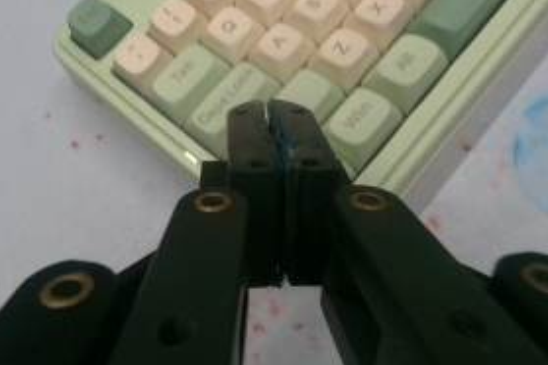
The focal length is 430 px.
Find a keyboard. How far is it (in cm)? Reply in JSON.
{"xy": [338, 18], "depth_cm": 14.4}
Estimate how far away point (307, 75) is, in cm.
13.6
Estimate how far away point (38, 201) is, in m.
0.179
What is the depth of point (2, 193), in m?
0.185
